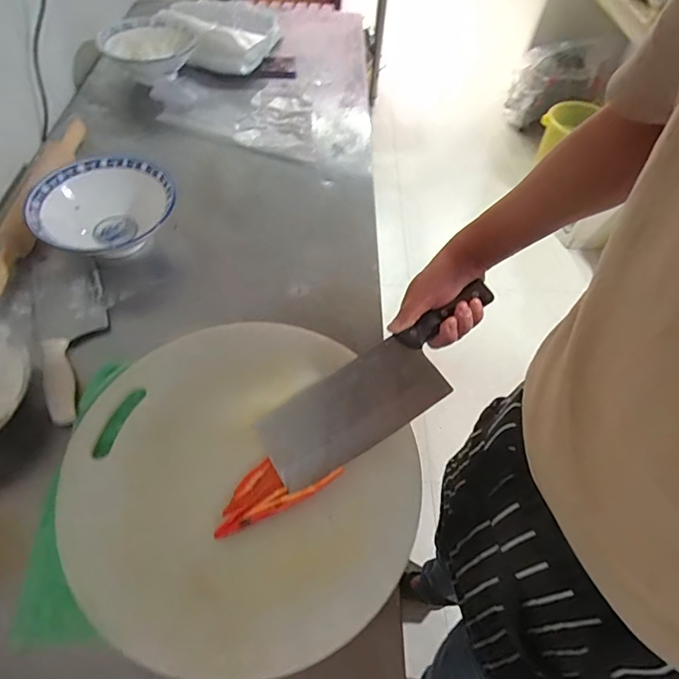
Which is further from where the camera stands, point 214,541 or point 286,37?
point 286,37

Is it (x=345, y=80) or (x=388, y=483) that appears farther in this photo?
(x=345, y=80)

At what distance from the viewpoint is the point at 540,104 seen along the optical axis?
7.764 feet

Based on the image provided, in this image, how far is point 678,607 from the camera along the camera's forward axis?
269mm

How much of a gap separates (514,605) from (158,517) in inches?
13.92

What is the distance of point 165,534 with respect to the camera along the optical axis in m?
0.432

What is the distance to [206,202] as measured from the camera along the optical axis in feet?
2.402

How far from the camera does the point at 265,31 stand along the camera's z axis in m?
1.059

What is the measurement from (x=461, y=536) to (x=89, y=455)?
41.7cm

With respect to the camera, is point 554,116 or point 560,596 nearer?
point 560,596

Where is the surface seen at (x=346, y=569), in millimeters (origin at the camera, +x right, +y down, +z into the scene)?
(6, 217, 420)

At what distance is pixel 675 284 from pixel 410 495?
29.8 cm

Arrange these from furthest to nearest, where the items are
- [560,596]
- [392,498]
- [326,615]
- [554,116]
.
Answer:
[554,116] > [392,498] > [326,615] > [560,596]

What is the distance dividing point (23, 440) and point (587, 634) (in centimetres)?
59.6

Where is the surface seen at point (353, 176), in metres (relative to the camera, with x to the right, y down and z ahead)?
(0.023, -0.294, 0.812)

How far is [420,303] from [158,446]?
335 mm

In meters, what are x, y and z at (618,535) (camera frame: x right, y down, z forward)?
(0.175, 0.124, 0.286)

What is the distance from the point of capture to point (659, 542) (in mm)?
265

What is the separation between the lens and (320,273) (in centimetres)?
68.2

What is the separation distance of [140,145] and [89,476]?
1.997ft

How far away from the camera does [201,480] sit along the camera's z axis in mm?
475

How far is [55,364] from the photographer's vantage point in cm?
52.6

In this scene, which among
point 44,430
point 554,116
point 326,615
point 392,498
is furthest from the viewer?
point 554,116
